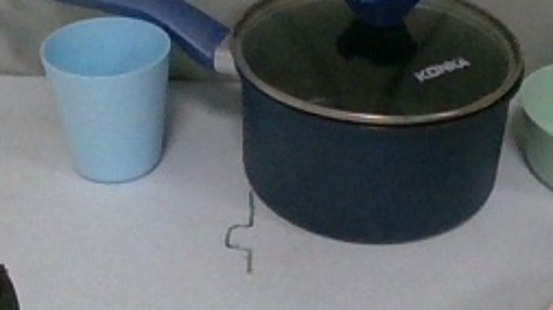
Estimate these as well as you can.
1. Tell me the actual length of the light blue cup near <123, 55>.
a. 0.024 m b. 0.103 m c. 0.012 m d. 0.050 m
b
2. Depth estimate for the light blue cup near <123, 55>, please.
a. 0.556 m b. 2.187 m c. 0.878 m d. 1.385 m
a
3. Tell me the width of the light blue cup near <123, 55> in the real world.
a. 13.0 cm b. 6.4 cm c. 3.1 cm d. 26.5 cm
b
